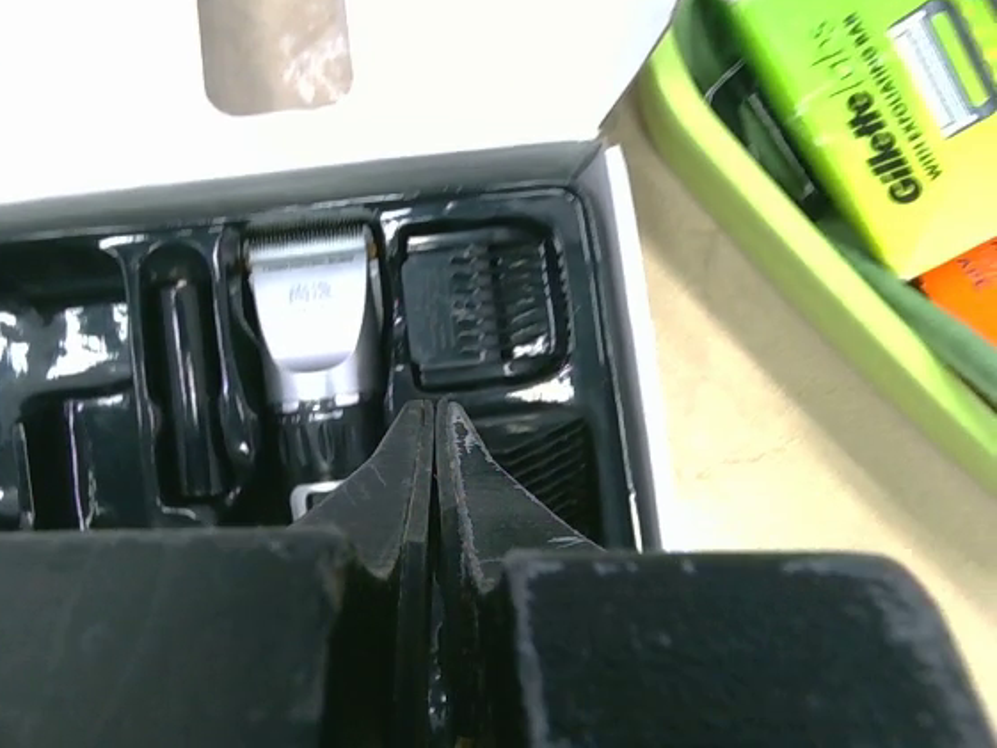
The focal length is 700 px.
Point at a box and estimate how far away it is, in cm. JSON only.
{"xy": [34, 103], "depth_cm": 20.5}
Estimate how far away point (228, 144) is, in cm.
20.6
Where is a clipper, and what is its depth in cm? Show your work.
Pixel: (311, 276)
Edge pixels: (266, 377), (380, 358)
Apparent size = √((380 − 266)² + (377 − 358)²) = 116 px
Real size ≈ 3.6 cm
Distance from the camera = focal length × real size ÷ apparent size = 700 × 3.6 ÷ 116 = 21.7 cm
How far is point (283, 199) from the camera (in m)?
0.222
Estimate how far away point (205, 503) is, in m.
0.214
